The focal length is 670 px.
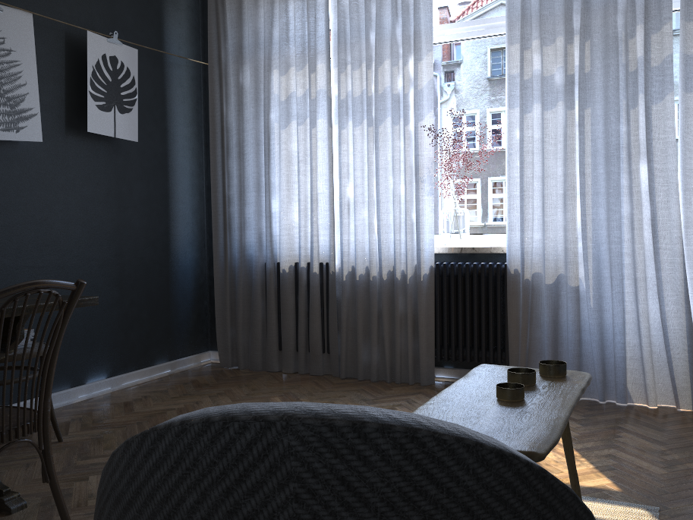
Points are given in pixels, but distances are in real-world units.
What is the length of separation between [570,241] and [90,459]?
261cm

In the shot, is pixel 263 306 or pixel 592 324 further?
pixel 263 306

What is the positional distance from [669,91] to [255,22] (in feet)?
8.52

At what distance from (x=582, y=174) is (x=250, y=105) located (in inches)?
86.8

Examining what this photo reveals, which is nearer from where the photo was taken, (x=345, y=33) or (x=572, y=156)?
(x=572, y=156)

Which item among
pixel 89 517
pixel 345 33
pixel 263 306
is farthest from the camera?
pixel 263 306

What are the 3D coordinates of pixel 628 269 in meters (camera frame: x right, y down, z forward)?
(1.49, 0.05, 3.54)

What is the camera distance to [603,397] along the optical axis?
3.59m

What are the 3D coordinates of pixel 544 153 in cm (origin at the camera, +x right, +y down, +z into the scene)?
(109, -58, 370)

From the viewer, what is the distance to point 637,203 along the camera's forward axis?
347 cm

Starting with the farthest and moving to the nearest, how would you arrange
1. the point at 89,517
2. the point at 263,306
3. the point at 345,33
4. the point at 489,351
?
the point at 263,306
the point at 345,33
the point at 489,351
the point at 89,517

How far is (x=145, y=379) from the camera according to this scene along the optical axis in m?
4.33

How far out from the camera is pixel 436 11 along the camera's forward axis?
436 centimetres

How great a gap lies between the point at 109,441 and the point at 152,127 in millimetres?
2188

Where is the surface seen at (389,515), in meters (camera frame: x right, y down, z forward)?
(0.03, 0.17, 0.46)

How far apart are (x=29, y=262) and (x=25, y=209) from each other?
277 mm

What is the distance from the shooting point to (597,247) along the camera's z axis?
3609 millimetres

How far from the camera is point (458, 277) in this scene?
4.00 metres

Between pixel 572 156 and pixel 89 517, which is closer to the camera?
pixel 89 517

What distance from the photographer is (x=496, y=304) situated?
400cm

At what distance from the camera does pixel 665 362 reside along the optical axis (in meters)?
3.50

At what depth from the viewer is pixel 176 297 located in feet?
15.3

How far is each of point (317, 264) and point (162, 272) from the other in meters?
1.06
